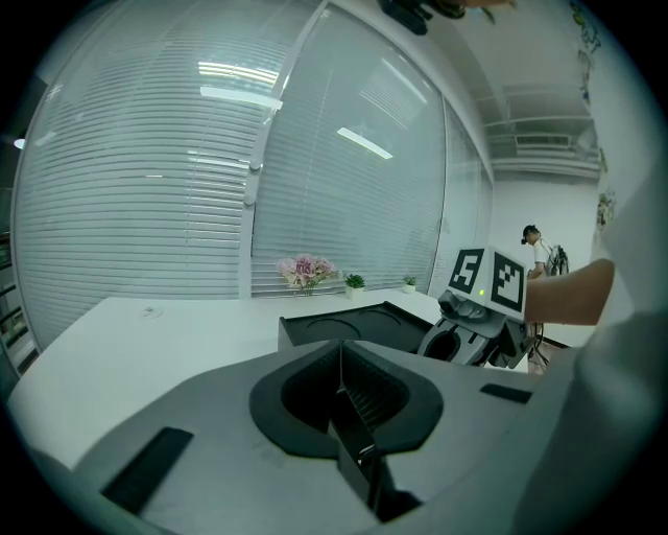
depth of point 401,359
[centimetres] 7.4 cm
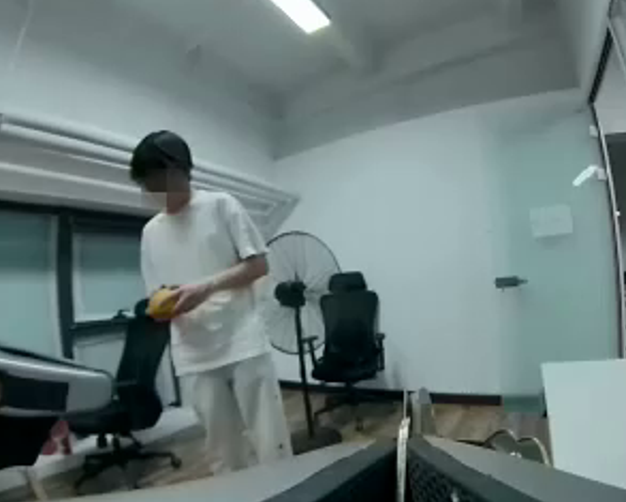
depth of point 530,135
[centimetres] 199.1 cm
